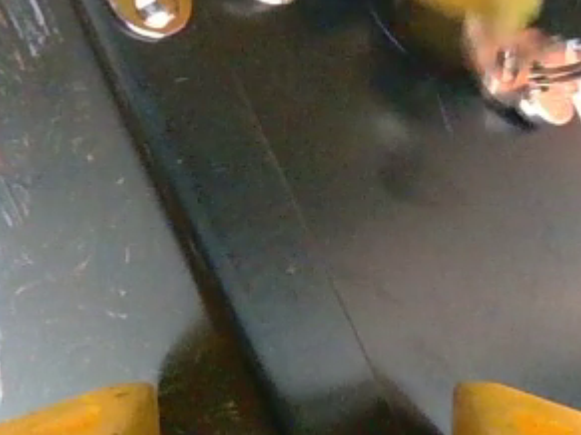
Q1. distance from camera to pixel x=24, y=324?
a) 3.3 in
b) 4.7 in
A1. b

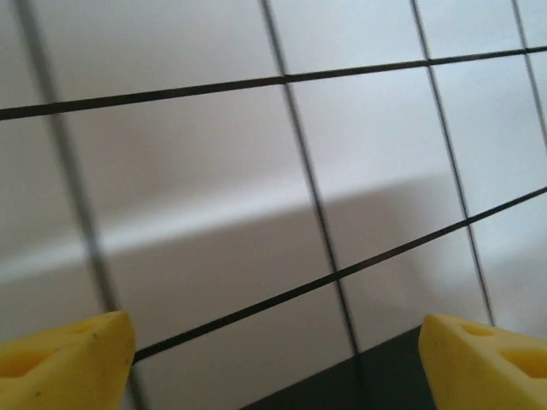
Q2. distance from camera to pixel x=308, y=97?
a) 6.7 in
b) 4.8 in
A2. a

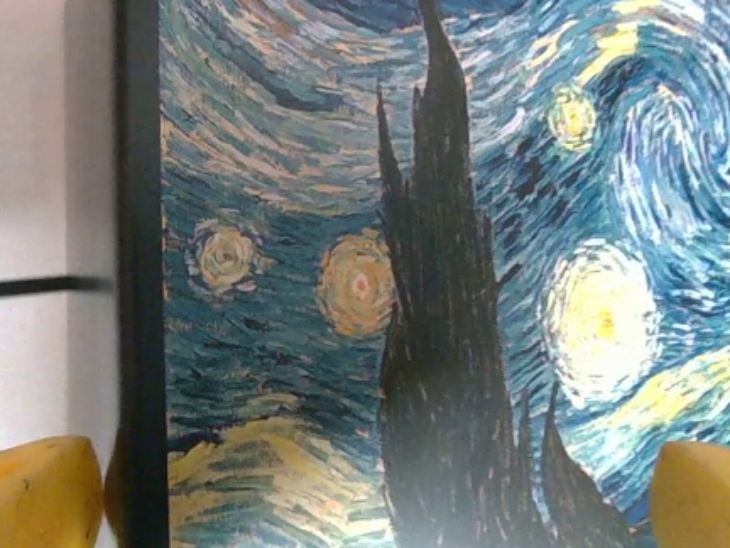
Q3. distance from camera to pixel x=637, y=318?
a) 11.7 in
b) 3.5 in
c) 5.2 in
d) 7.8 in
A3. c

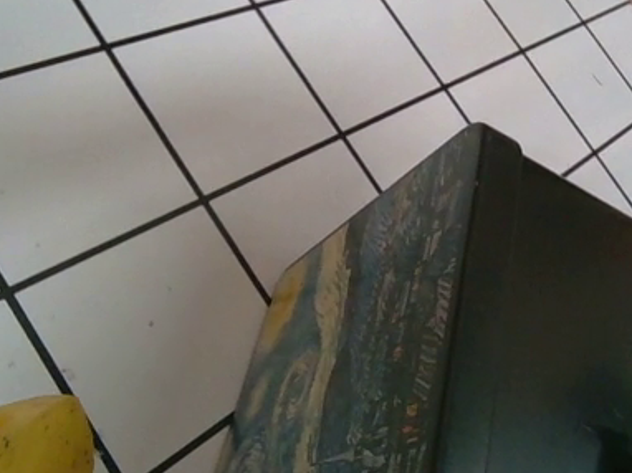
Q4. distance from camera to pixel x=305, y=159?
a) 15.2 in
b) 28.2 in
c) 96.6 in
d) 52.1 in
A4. a

